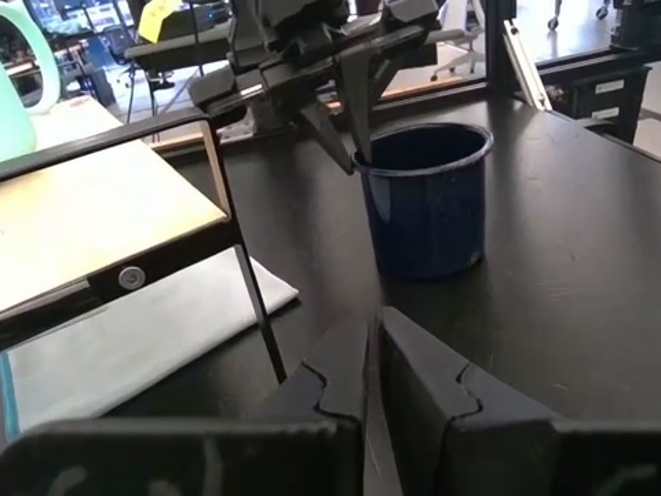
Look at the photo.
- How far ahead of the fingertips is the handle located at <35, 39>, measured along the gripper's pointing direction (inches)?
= 7.7
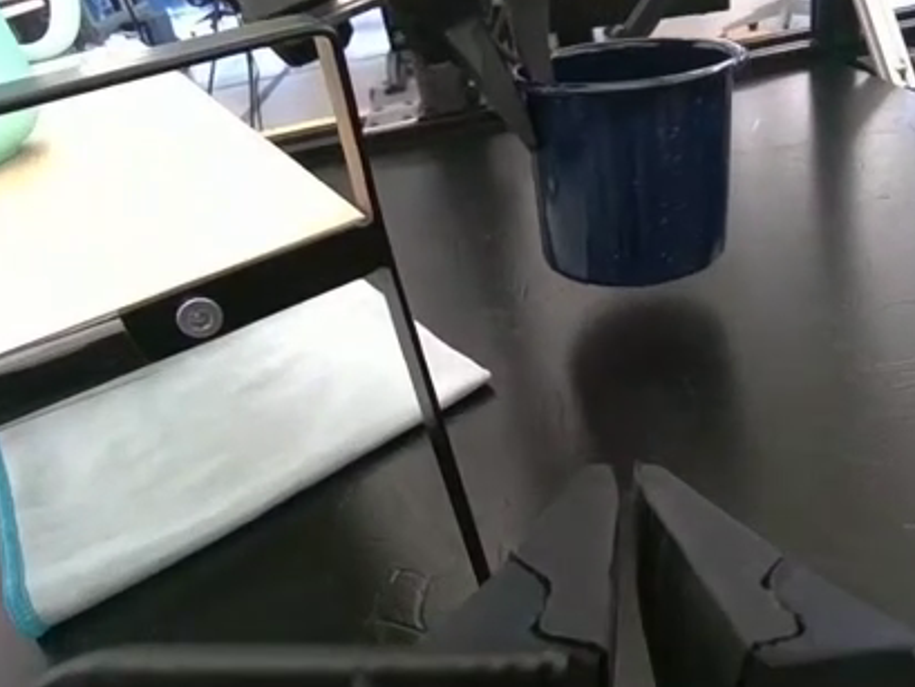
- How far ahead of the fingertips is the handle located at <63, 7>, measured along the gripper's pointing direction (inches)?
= 7.5
